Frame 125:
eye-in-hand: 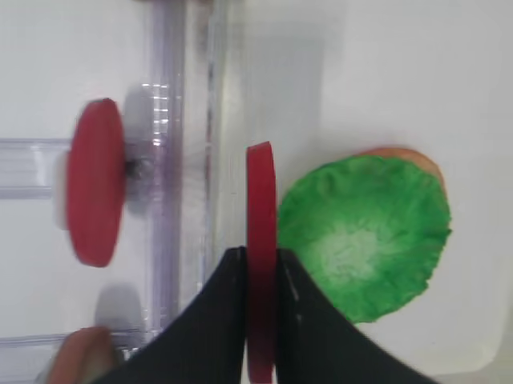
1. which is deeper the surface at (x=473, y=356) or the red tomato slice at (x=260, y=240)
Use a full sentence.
From the camera's viewpoint, the farther of the surface at (x=473, y=356) and the red tomato slice at (x=260, y=240) is the surface at (x=473, y=356).
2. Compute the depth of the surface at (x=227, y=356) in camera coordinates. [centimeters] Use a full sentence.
Relative to the camera, the surface at (x=227, y=356) sits at a depth of 6.5 centimeters.
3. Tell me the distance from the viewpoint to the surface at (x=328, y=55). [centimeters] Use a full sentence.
The camera sees the surface at (x=328, y=55) at a depth of 23.1 centimeters.
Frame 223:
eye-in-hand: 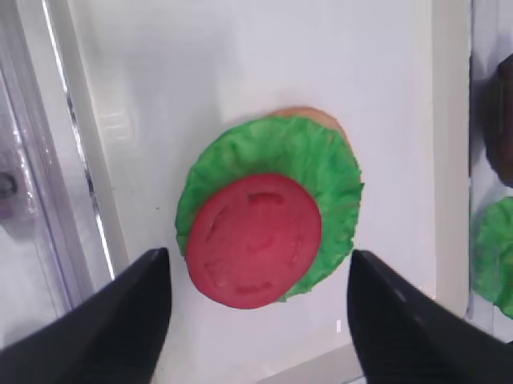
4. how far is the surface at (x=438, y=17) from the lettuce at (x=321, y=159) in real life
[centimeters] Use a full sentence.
The 3D distance between the lettuce at (x=321, y=159) and the surface at (x=438, y=17) comes to 12.5 centimeters.
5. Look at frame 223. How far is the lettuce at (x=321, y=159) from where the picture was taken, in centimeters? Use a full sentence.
Measured from the camera, the lettuce at (x=321, y=159) is 23.6 centimeters away.
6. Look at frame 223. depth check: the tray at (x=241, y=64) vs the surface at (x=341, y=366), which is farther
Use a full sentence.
Given the tray at (x=241, y=64) and the surface at (x=341, y=366), the farther one from the lens is the surface at (x=341, y=366).
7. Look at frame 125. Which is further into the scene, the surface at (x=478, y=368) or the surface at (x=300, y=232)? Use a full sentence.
For the surface at (x=478, y=368) versus the surface at (x=300, y=232), the deeper object is the surface at (x=478, y=368).
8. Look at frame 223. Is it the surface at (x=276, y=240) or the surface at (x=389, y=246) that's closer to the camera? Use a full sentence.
Looking at the surface at (x=276, y=240) and the surface at (x=389, y=246), the camera sits closer to the surface at (x=276, y=240).
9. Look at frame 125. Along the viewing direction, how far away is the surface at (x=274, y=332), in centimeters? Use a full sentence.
Relative to the camera, the surface at (x=274, y=332) sits at a depth of 10.7 centimeters.
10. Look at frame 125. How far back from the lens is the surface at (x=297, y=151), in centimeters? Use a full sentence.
The surface at (x=297, y=151) appears at a camera distance of 24.4 centimeters.
